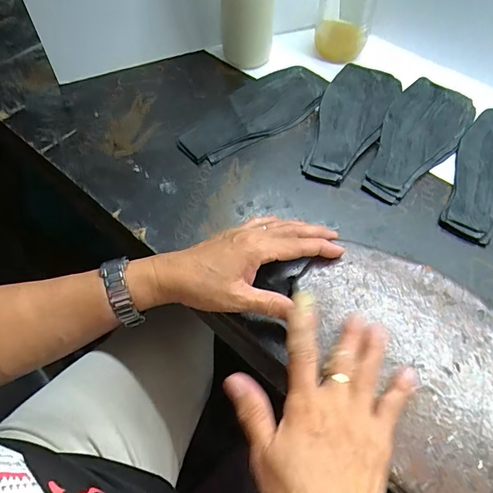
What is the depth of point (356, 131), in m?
0.471
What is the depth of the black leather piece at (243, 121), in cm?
48.3
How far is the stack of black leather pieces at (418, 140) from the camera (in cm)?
46.4
